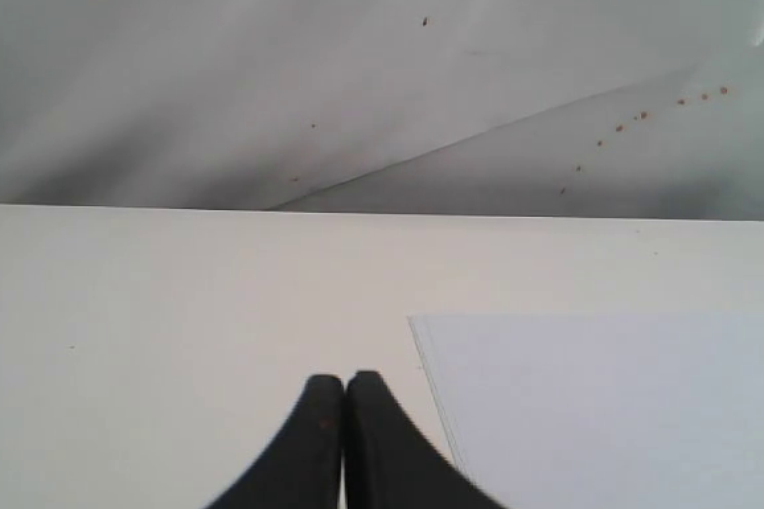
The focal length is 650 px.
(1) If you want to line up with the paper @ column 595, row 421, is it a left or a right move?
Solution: Right.
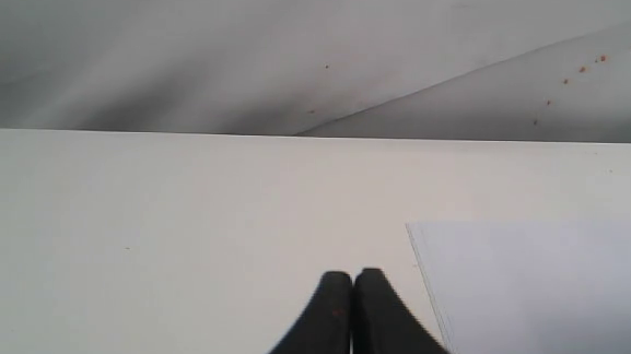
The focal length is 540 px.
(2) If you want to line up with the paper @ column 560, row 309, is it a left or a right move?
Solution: Right.
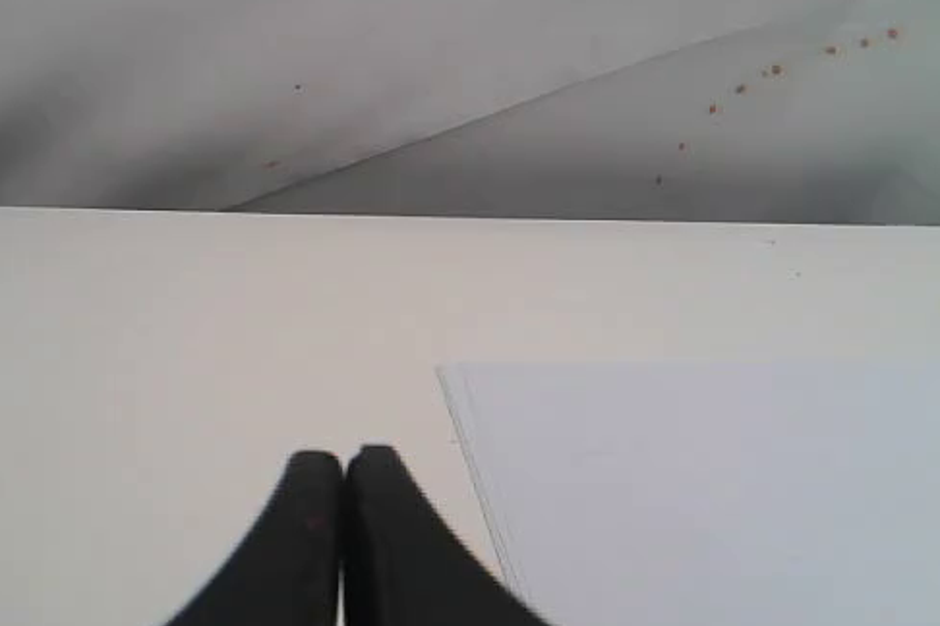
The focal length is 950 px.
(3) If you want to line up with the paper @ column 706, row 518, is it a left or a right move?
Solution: Right.
